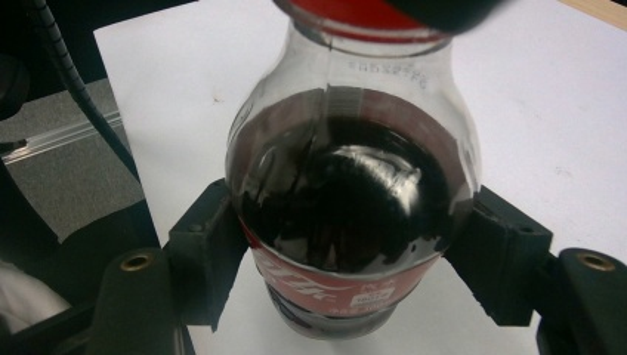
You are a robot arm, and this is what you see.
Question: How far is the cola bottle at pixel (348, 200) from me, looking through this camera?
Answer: about 67 mm

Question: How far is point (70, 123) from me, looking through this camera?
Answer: about 1127 mm

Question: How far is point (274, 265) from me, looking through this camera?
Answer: about 79 mm

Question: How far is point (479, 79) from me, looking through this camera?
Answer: about 295 mm

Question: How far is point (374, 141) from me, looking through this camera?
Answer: about 66 mm

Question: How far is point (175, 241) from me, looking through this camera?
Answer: about 71 mm

